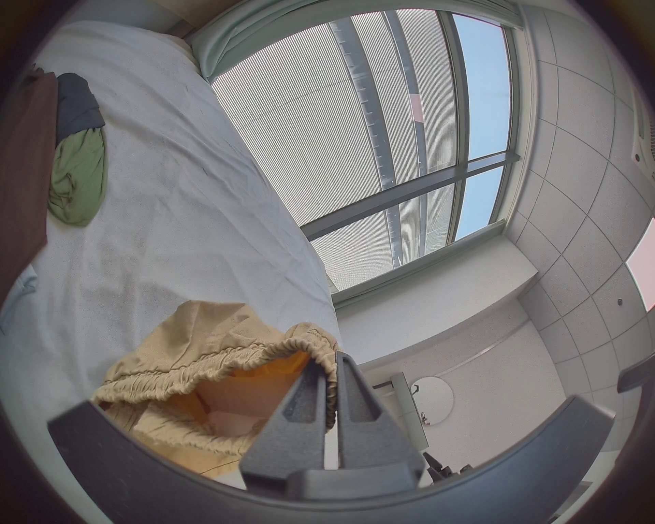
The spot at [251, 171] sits 79.5 cm from the camera.
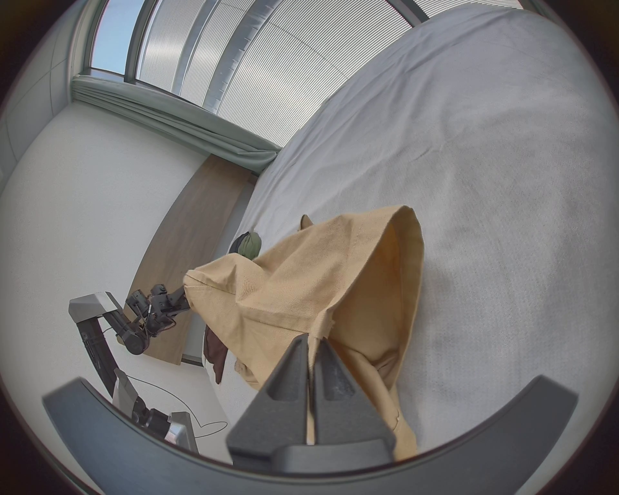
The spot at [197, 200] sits 100.8 cm from the camera.
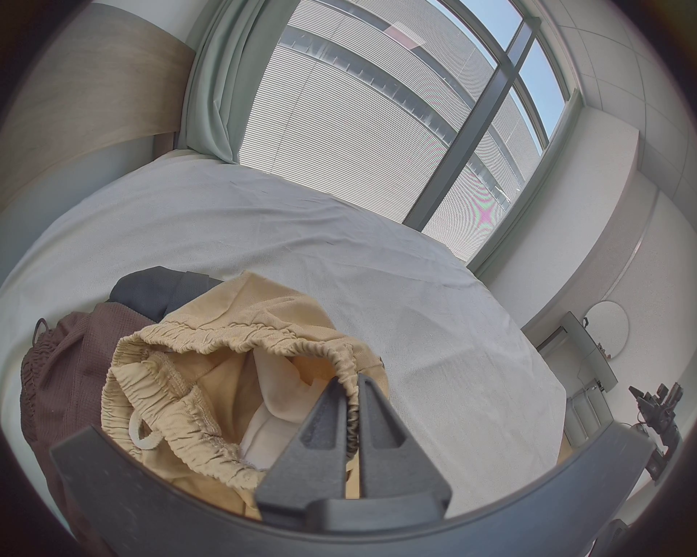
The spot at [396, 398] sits 24.3 cm from the camera.
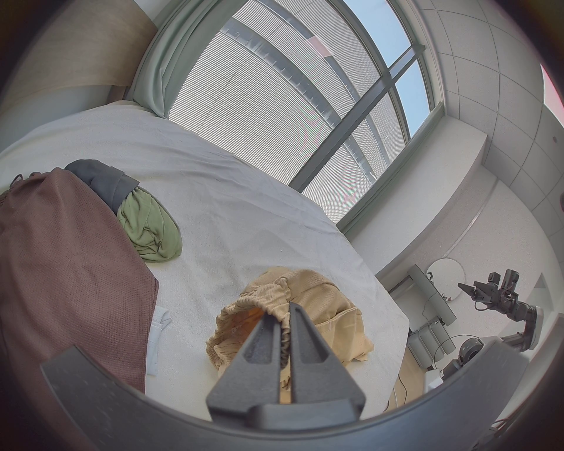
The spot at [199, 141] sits 74.3 cm from the camera.
